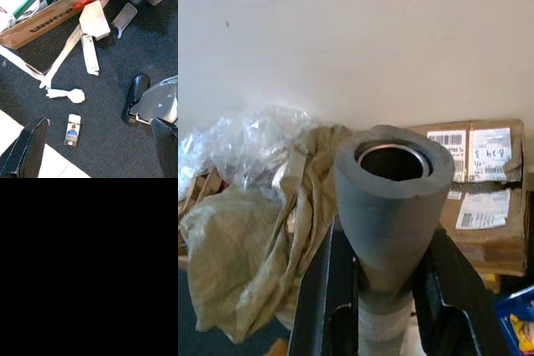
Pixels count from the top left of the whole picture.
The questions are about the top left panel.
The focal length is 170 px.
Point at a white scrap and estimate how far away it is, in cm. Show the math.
Location: (66, 94)
Edge pixels: (46, 95), (84, 96)
Size in pixels = √((84 − 46)² + (96 − 95)²) = 38 px
Actual size ≈ 14.5 cm
Depth = focal length × actual size / size in pixels = 170 × 14.5 / 38 = 64.9 cm
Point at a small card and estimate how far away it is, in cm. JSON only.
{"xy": [73, 130], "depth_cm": 64.9}
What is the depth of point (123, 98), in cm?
65.0
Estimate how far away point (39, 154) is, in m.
0.092
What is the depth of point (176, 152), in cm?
8.1
